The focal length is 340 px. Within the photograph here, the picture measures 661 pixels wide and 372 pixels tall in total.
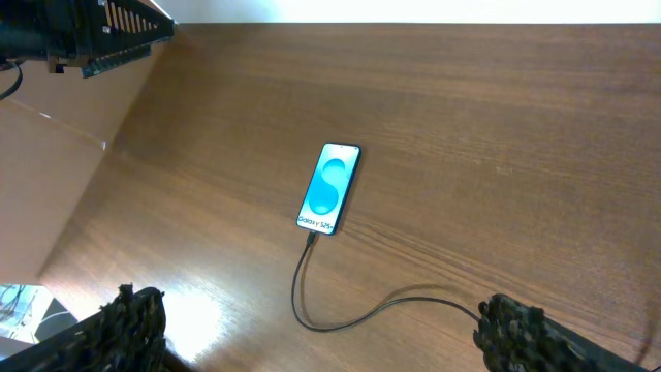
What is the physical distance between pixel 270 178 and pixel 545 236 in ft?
1.486

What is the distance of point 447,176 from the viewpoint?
502 millimetres

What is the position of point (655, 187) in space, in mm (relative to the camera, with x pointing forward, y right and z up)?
(394, 388, -3)

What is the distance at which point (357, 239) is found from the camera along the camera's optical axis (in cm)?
52.5

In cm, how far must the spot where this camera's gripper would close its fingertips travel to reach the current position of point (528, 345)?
5.0

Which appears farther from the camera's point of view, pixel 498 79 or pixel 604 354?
pixel 498 79

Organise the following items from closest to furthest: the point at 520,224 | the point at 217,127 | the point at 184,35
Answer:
1. the point at 520,224
2. the point at 217,127
3. the point at 184,35

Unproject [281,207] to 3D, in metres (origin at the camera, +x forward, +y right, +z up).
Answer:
(0.609, -0.083, -0.040)

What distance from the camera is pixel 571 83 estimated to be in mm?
475

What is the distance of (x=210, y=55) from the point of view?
34.68 inches

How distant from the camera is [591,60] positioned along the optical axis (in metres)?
0.474

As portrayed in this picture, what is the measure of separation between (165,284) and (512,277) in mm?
608

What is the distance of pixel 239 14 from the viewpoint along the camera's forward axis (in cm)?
84.3

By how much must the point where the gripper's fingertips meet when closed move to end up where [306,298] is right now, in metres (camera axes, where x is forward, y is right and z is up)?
(0.432, -0.033, -0.143)

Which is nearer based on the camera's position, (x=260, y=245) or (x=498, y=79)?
(x=498, y=79)

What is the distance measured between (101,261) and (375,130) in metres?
0.686

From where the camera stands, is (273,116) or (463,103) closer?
(463,103)

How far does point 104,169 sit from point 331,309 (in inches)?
29.80

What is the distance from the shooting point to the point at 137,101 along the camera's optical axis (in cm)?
95.1

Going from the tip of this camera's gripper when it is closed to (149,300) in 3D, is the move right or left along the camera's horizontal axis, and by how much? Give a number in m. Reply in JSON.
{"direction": "left", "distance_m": 0.047}

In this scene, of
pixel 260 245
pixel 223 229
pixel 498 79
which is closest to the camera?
pixel 498 79

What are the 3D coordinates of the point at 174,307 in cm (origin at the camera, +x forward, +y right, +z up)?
(63.0, -29.0, -23.2)

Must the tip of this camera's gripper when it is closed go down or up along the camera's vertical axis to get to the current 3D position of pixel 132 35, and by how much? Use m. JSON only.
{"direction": "up", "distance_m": 0.167}

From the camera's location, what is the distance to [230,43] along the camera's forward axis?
859 millimetres

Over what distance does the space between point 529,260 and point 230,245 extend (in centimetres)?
48.2

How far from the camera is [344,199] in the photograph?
557mm

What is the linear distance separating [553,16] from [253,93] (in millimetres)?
569
